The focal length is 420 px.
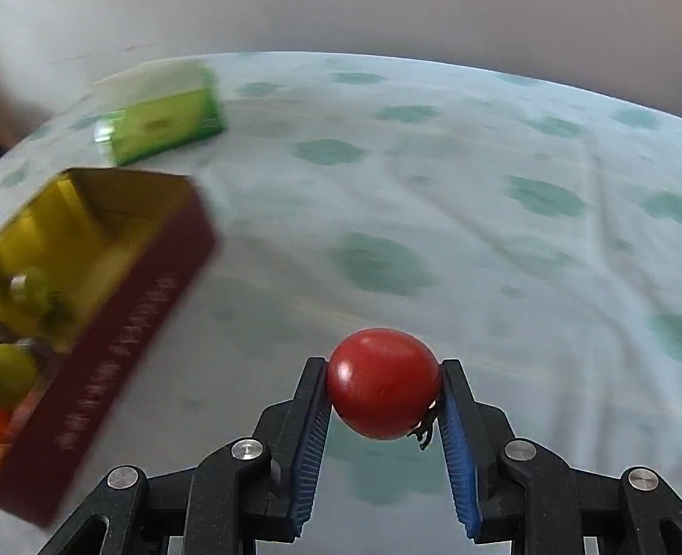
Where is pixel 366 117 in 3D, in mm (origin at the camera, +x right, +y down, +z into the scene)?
(24, -159, 395)

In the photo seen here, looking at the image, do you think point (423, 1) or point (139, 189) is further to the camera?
point (423, 1)

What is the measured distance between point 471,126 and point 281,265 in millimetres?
237

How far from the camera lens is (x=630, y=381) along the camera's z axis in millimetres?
178

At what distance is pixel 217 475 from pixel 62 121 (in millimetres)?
721

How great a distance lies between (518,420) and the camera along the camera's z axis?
17.8cm

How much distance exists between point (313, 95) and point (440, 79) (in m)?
0.156

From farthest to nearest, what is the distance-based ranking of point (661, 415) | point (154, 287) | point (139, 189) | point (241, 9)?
point (241, 9), point (139, 189), point (154, 287), point (661, 415)

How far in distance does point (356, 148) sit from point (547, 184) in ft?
0.545

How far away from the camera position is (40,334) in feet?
0.804

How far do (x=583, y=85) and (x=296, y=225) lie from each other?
0.623 meters

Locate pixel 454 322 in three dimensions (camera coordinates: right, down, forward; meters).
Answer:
(0.062, 0.025, 0.222)

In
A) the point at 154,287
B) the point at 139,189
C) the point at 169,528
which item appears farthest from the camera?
the point at 139,189

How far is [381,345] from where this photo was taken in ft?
0.352

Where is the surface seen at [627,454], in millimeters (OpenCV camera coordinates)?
(135, 88, 153)

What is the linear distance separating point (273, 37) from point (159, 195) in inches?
27.78

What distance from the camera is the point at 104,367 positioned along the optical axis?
19.4 cm

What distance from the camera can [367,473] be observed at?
172 mm

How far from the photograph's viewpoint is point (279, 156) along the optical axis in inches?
14.18

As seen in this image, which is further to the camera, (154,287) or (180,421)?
(154,287)

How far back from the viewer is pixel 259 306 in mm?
244

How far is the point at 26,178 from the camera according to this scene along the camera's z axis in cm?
42.6

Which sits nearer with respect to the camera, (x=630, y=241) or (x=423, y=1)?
(x=630, y=241)
